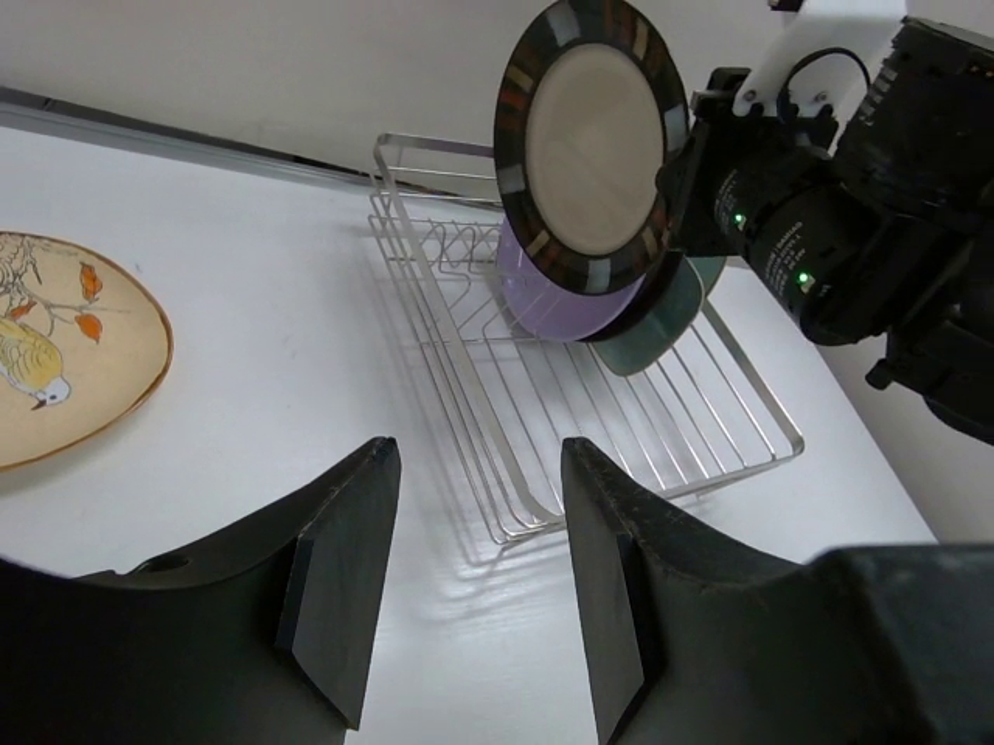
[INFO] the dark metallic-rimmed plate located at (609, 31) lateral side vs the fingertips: right
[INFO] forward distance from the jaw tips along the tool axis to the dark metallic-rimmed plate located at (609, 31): 37.0 centimetres
